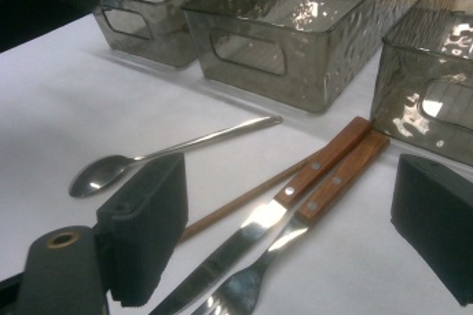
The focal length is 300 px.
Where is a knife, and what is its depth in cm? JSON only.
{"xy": [267, 213], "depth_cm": 20.1}
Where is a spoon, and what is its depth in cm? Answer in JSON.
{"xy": [105, 169], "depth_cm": 24.6}
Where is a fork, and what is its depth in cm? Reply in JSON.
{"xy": [233, 299], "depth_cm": 16.3}
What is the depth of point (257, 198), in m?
0.21
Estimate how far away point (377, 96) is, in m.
0.22
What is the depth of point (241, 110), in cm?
28.5
